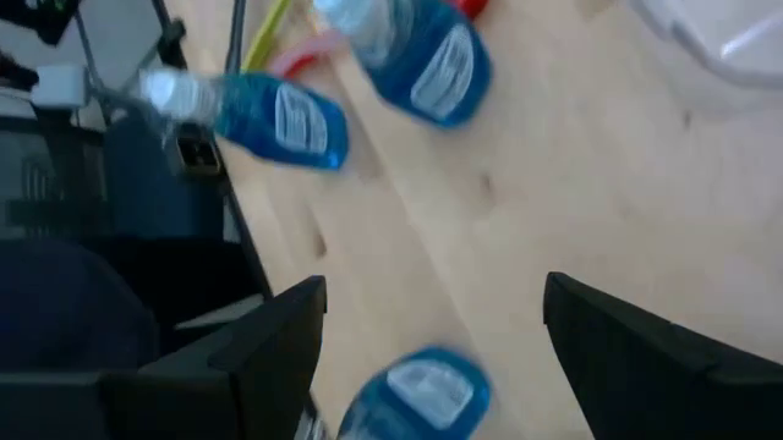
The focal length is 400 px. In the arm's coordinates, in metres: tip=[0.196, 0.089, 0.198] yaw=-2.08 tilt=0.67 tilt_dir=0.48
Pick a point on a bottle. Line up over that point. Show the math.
Bottle: pixel (259, 110)
Going straight down, the gripper lands at: (570, 249)
Gap right in the image ~ -0.195 m
Gap up in the image ~ 0.101 m
Image right, in the arm's axes = (cos(yaw), sin(yaw)) = (cos(-2.08), sin(-2.08)) = (-0.487, -0.873)
Image up, in the arm's axes = (-sin(yaw), cos(yaw)) = (0.873, -0.487)
Move = gap right * image right + gap up * image up = -0.195 * (-0.487, -0.873) + 0.101 * (0.873, -0.487) = (0.183, 0.121) m
New position = tip + move = (0.196, 0.089) + (0.183, 0.121) = (0.379, 0.210) m
Distance to move = sqrt(0.183**2 + 0.121**2) = 0.219 m
Lined up before the move (within 0.02 m)? 0.219 >= 0.02, so no
